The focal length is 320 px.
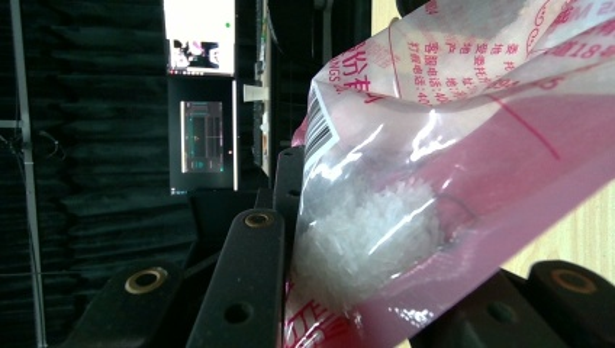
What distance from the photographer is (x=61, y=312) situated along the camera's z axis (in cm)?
188.3

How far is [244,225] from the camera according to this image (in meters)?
0.077

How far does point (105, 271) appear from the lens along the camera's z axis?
1906 millimetres

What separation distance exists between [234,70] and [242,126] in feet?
0.982

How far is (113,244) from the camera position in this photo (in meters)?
1.905

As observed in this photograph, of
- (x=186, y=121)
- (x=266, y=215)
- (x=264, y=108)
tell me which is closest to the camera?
(x=266, y=215)

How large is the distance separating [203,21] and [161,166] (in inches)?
34.43

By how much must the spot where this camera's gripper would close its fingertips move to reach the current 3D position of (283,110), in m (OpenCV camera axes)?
(-0.156, -0.387, 1.804)

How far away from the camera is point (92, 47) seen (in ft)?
5.887

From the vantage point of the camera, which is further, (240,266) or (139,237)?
(139,237)

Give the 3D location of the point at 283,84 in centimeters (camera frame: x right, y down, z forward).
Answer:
(-14.7, -54.6, 192.5)

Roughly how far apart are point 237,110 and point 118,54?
2.713 feet

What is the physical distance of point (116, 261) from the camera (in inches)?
75.31

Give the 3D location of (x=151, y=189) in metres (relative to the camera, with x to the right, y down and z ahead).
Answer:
(-0.954, 0.092, 1.918)

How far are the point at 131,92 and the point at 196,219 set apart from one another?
854mm

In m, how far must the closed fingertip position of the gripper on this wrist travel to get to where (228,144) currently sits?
1.635

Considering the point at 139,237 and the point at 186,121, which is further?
the point at 139,237

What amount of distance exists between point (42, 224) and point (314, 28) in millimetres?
1889

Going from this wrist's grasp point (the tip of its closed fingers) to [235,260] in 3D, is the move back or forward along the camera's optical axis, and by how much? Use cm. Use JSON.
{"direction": "back", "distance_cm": 4.7}

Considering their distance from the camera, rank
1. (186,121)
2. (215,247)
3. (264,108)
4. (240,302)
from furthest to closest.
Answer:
(215,247)
(186,121)
(264,108)
(240,302)

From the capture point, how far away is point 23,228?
1814 millimetres

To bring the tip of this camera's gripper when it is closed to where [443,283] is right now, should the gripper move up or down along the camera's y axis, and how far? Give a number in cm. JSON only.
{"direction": "down", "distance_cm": 1.8}

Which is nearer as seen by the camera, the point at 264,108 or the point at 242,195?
the point at 264,108

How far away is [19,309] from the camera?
1.851m

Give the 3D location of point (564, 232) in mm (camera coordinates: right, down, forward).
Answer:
(192, 44, 233)

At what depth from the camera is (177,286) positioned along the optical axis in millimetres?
60

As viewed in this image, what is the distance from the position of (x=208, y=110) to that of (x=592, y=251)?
164.9cm
